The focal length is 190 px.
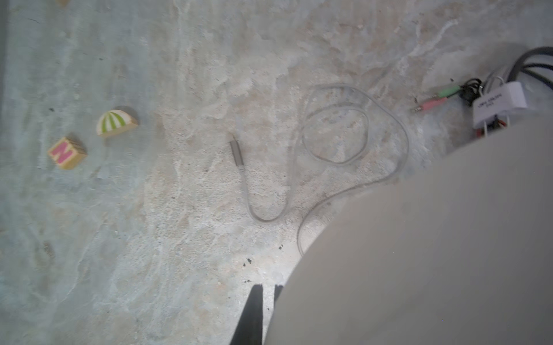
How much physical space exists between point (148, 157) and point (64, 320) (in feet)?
0.78

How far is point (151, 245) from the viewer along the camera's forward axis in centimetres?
26.8

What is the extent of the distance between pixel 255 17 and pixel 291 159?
0.20 meters

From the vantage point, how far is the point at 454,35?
0.28 m

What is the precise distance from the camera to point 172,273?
10.53 inches

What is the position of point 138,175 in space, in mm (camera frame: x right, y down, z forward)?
(-180, -11, 272)

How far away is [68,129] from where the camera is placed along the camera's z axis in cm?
27.3

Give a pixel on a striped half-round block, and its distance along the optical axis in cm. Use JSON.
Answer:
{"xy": [115, 122], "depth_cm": 25.9}

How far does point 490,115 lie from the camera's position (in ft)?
0.80

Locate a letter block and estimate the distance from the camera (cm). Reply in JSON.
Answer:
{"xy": [67, 152], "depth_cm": 25.8}

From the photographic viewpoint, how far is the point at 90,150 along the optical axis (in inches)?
10.71

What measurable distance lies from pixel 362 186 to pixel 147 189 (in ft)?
0.99

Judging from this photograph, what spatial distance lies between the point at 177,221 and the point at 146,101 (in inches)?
6.56

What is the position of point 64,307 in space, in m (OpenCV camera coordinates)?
(-0.279, 0.158, 0.264)

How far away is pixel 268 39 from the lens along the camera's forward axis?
0.28 m

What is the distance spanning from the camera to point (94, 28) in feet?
0.91
